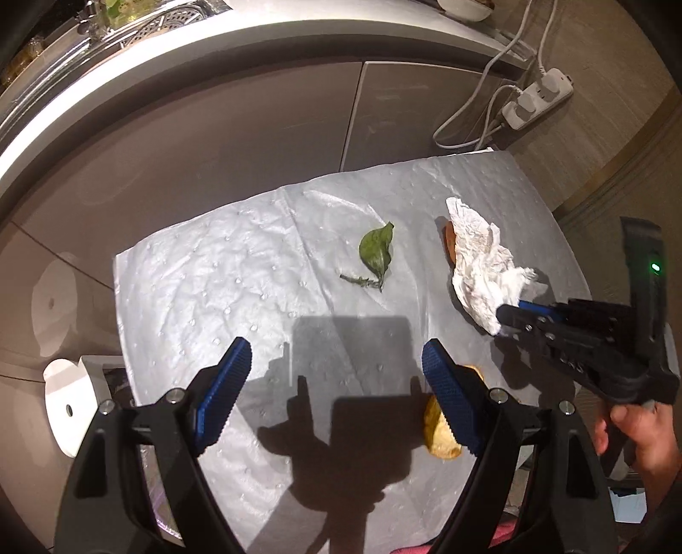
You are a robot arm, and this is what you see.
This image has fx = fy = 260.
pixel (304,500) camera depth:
155 millimetres
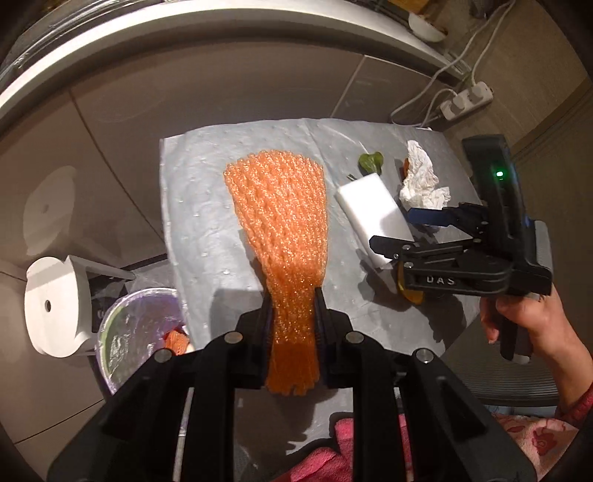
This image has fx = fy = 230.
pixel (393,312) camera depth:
238 millimetres
